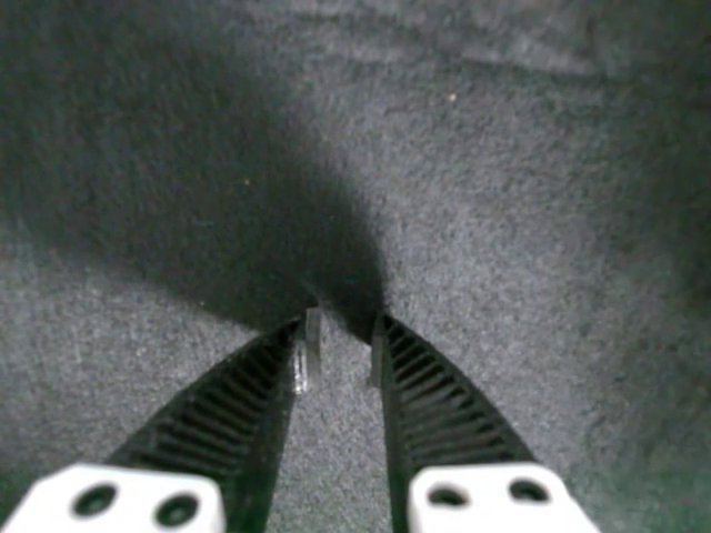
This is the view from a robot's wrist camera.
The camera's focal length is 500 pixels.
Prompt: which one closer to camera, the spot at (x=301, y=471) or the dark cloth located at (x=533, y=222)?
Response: The dark cloth located at (x=533, y=222).

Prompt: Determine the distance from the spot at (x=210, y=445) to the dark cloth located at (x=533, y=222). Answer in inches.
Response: 3.2 inches.

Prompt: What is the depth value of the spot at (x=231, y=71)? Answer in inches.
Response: 4.0 inches.

